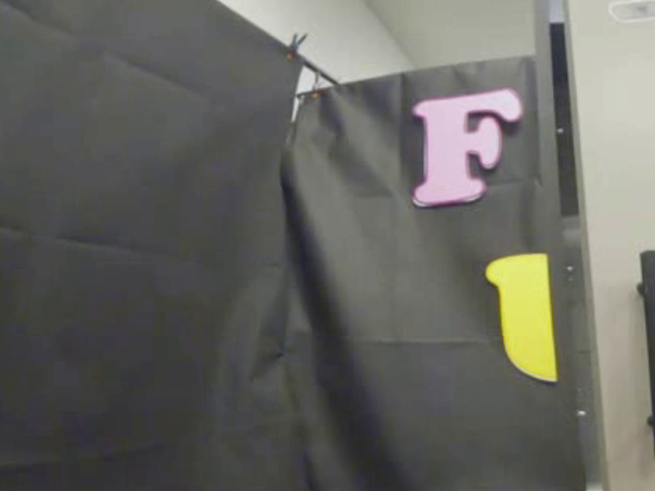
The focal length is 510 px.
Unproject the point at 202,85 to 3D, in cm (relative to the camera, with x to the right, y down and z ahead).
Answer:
(-35.0, -42.7, 118.1)

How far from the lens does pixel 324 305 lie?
1.173 meters

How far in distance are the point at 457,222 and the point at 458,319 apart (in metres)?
0.251

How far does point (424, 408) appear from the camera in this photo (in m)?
0.972

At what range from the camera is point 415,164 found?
1202mm

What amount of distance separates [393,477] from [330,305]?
17.66 inches

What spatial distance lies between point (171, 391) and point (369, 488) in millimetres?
468

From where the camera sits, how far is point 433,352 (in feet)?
3.315

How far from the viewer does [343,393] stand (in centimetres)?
106.2

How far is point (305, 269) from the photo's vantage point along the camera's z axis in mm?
1232

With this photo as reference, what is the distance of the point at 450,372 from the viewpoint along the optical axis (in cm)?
97.9

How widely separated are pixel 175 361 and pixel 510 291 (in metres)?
0.713

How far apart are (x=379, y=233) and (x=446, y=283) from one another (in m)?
0.212

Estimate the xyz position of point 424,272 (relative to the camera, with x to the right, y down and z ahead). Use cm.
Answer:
(21.5, 6.9, 109.8)

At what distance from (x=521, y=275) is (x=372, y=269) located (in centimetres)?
33.9

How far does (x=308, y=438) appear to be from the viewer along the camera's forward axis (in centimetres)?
107.6

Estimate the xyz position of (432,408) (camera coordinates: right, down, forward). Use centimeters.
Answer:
(19.3, 37.8, 96.5)

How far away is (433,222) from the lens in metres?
1.126
